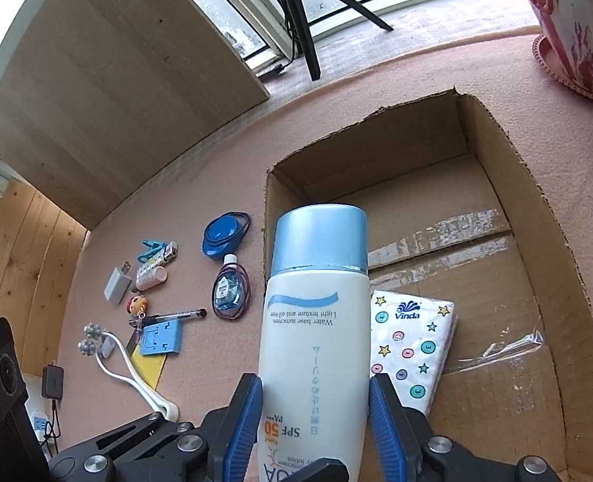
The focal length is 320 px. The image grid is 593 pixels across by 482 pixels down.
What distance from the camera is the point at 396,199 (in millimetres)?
247

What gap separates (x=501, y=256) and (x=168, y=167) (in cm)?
53.0

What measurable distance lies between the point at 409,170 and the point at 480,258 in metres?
0.095

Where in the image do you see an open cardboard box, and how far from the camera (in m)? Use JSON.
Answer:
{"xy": [575, 275], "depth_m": 0.109}

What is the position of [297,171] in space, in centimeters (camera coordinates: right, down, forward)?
(0.0, -5.6, 25.9)

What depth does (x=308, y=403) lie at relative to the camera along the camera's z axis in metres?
0.097

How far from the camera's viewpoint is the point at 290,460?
0.306ft

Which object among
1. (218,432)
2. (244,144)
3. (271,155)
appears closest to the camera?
(218,432)

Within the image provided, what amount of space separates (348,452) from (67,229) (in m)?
0.833

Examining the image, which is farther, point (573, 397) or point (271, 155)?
point (271, 155)

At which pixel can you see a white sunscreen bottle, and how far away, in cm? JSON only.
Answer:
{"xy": [312, 328], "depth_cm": 10.5}

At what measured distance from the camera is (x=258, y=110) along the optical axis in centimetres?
45.8

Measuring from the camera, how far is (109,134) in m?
0.494

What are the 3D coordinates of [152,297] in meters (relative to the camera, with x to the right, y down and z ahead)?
(-0.186, 0.067, 0.386)

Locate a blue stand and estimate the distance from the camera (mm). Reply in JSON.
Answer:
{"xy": [159, 338], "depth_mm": 333}

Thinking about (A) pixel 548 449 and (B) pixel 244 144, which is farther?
(B) pixel 244 144

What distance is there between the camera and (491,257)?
0.187 m

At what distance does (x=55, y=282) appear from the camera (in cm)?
60.1

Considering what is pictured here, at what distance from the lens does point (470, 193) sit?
0.703ft

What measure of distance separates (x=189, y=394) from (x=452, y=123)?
1.092 feet
